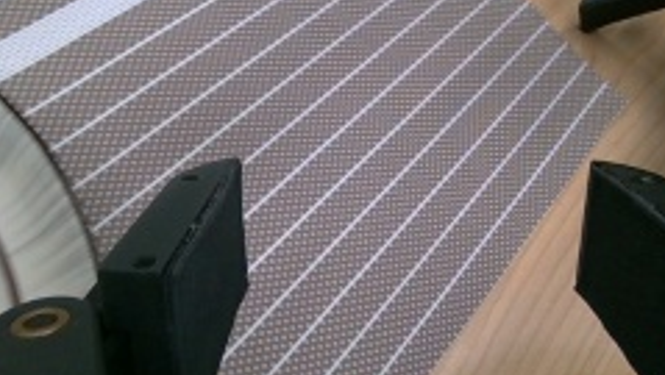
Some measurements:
Of pixel (18,179) and the mat @ (329,73), the one in front from the camera's view is pixel (18,179).
The z-distance from the camera to pixel (432,331) is 7.8 inches.
The distance from the camera to pixel (535,356) comes out to 8.2 inches.
Comparing pixel (546,165) with pixel (388,320), the nearer to the camera is pixel (388,320).
